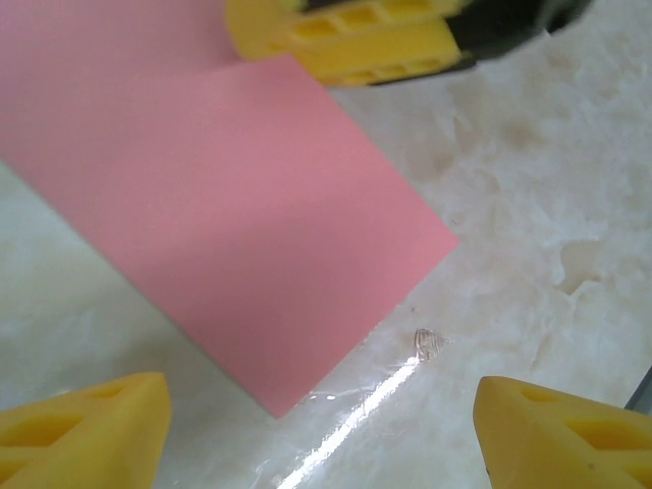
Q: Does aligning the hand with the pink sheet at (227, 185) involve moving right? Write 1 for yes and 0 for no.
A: 0
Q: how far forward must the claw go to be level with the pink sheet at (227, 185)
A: 7.3cm
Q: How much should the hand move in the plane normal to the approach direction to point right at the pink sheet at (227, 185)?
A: left by 3.5cm, up by 2.8cm
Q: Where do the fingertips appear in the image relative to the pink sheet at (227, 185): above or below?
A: below
